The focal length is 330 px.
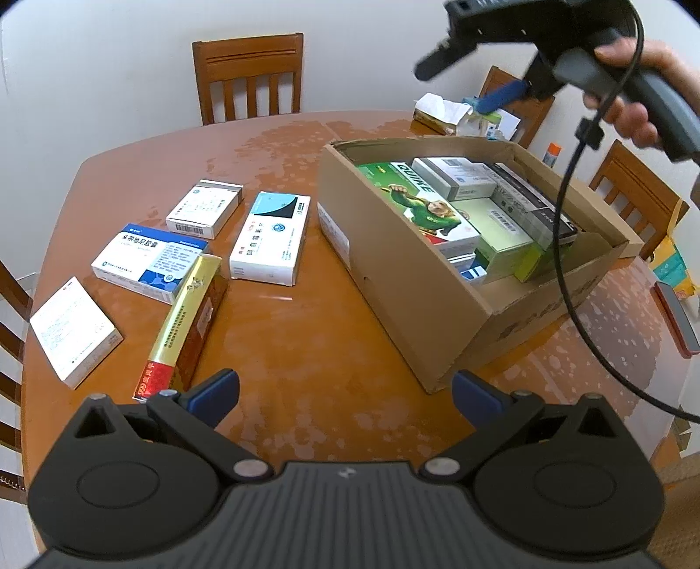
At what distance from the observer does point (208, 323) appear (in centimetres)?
24.8

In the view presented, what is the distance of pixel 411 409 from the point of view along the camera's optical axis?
0.238 m

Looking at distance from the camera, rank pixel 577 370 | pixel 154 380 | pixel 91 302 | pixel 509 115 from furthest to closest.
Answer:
pixel 509 115 > pixel 577 370 > pixel 91 302 > pixel 154 380

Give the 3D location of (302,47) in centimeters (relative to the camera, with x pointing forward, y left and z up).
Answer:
(88.9, 15.3, 85.9)

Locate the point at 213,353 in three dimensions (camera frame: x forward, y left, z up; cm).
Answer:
(24.5, 10.8, -4.8)

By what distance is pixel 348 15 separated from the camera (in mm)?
867

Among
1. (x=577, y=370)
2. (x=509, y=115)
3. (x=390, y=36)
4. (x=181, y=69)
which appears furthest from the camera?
(x=509, y=115)

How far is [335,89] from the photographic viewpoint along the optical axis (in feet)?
3.617

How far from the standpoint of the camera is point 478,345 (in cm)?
19.9

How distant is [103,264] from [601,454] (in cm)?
37.7

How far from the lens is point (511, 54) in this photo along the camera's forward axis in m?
1.058

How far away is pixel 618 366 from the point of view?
0.285 meters

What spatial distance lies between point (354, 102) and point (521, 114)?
736mm

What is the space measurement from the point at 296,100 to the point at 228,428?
1.160m

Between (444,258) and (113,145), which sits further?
(113,145)

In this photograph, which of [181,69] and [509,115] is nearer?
[181,69]

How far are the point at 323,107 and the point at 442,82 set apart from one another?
58.9cm

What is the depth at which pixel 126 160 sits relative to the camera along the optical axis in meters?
0.432

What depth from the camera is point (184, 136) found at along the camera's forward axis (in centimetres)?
49.5

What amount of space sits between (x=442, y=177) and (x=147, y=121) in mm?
1087

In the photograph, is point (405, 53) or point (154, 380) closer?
point (154, 380)

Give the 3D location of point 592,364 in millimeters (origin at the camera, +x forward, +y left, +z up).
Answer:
(284, -276, -78)

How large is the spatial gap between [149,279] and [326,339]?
0.563 ft
